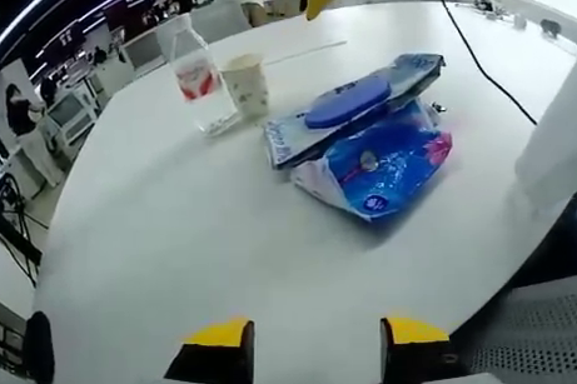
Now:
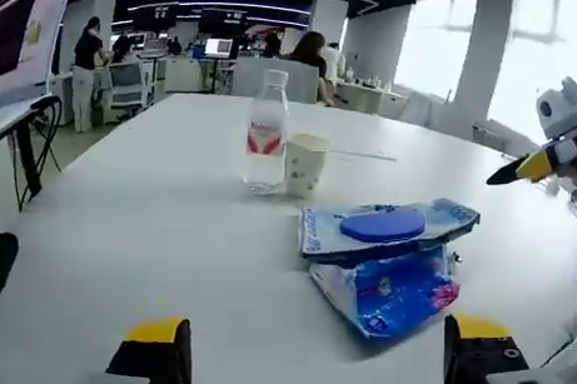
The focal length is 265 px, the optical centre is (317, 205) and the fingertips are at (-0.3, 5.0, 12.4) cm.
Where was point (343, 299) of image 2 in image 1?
[329, 191]
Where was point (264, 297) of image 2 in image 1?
[257, 225]
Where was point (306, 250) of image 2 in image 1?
[277, 161]
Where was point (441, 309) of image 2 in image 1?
[439, 165]
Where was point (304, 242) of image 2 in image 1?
[273, 154]
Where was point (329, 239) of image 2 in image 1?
[298, 140]
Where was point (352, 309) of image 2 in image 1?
[341, 197]
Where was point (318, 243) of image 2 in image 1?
[287, 149]
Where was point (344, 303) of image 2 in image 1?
[332, 194]
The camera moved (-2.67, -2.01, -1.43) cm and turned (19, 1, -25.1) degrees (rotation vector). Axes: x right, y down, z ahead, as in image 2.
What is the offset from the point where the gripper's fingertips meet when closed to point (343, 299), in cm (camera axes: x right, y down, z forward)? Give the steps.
In image 1: (329, 191)
Lens distortion: small
Without the rotation = (329, 191) rotated by (-19, -1, 25.1) degrees = (310, 284)
Disparity in x = 310 - 343 = -33 px
Pixels from centre = 310 - 317 = -7 px
Depth = (focal length * move right - pixels from centre * move ahead) / disparity = (265 * (-2.67) - (-7) * (-1.43)) / (-33) = (-707.55 - 10.01) / (-33) = -717.56 / (-33) = 21.7 cm
Right of the camera: about 2.3 cm
Down from the camera: about 8.1 cm
From the fingertips = (right, down, depth) - fingertips = (2.3, 8.1, 21.7) - (-0.3, 5.0, 12.4) = (2.6, 3.1, 9.3) cm
If I closed now, would that point be between the fingertips? no
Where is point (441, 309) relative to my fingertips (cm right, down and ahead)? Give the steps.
In image 1: (439, 165)
Lens distortion: too large to triangulate
Depth: about 23.1 cm
Right of the camera: about 12.5 cm
Down from the camera: about 10.5 cm
From the fingertips = (right, down, depth) - fingertips = (12.5, 10.5, 23.1) - (-0.3, 5.0, 12.4) = (12.8, 5.5, 10.7) cm
If I closed now, would that point be between the fingertips? no
